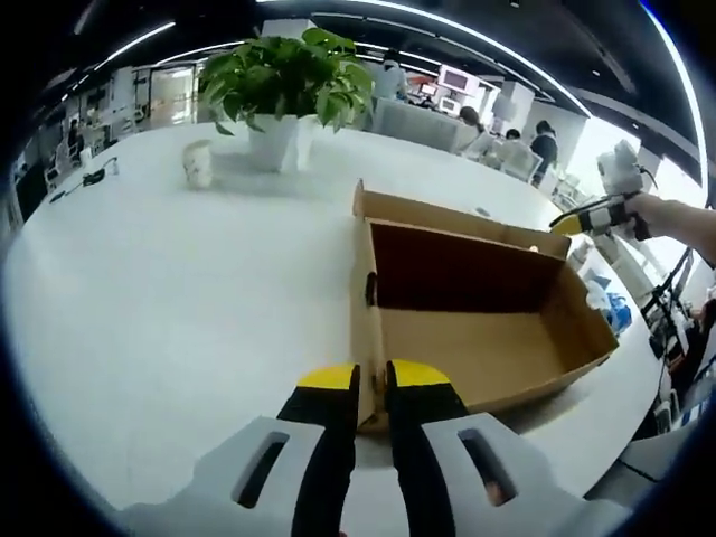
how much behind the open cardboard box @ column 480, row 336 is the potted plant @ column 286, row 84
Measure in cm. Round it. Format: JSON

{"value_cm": 7}

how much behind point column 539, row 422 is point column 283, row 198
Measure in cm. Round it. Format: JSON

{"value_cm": 22}

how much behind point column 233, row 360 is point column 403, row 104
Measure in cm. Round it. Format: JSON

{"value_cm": 75}

